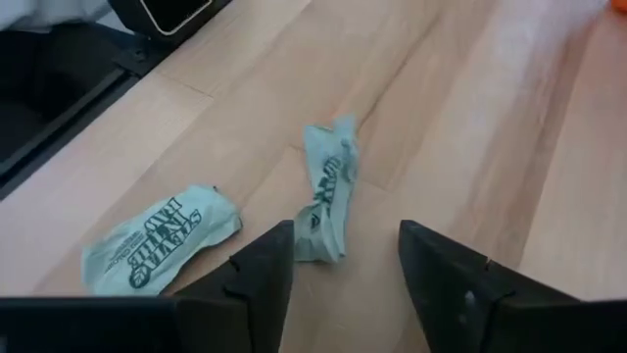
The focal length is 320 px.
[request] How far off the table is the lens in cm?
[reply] about 10.9 centimetres
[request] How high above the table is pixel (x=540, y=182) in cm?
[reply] about 0.0 centimetres
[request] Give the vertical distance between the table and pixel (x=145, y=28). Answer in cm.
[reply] about 1.7 centimetres
